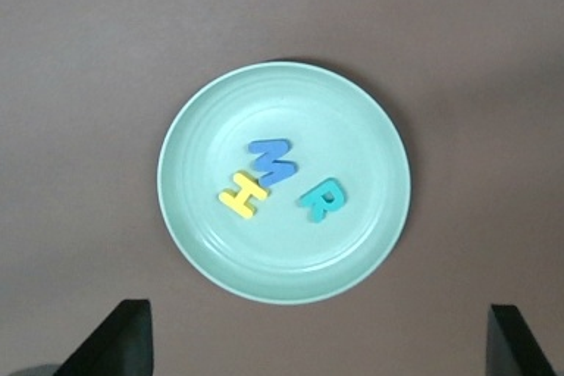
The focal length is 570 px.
Compute the depth of the round mint-green plate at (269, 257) in camera coordinates. A rough figure will do. Write numbers in words.
Forty-eight centimetres.
The round mint-green plate left of the gripper? Reply YES or NO.
YES.
